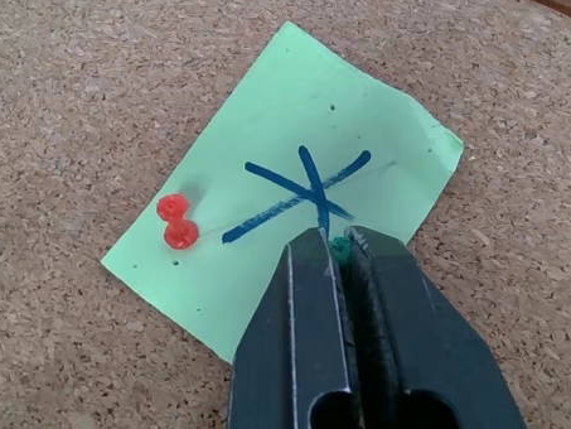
the depth at the red pushpin at (x=178, y=223)? I need it in inches. Roughly is fine. Format: JSON -> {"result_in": 4}
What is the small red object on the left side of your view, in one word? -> Pushpin
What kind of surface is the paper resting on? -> The paper is on a brown, speckled cork surface.
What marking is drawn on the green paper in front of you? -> Three dark blue lines cross each other to form a star or asterisk shape.
